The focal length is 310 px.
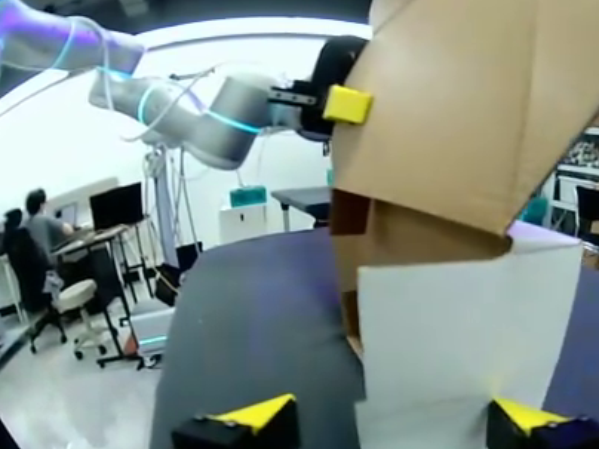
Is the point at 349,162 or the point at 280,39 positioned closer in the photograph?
the point at 349,162

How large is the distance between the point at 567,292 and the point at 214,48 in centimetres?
349.8

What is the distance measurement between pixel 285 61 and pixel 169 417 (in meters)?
3.360

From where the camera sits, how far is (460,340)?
0.081 metres

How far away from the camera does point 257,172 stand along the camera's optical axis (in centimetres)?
307.2

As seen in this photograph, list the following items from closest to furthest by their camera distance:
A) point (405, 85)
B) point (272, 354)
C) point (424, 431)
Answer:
point (424, 431) < point (405, 85) < point (272, 354)

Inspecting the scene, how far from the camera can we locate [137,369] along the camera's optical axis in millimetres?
1491

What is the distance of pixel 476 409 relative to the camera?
86 mm

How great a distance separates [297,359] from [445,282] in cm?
21.3

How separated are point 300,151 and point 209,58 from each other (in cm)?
144.9

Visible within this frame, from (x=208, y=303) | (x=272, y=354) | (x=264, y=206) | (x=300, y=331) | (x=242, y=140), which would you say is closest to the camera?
(x=272, y=354)

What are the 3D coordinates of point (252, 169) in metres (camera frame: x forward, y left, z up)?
(3.057, 0.480, 0.547)

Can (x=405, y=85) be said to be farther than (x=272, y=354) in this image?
No

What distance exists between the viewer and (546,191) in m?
2.160

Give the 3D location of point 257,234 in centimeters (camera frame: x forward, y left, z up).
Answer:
(290.5, 39.8, -8.8)

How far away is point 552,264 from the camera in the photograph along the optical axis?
7.3 centimetres

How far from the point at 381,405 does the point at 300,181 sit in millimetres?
3130

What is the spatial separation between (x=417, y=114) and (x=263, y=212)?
2.787 meters

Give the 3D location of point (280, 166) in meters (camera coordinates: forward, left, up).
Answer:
(3.111, 0.204, 0.580)

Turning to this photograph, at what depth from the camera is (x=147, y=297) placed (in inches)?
102.43

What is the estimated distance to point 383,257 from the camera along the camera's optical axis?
0.809 feet

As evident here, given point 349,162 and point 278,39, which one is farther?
point 278,39

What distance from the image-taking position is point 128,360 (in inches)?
62.55
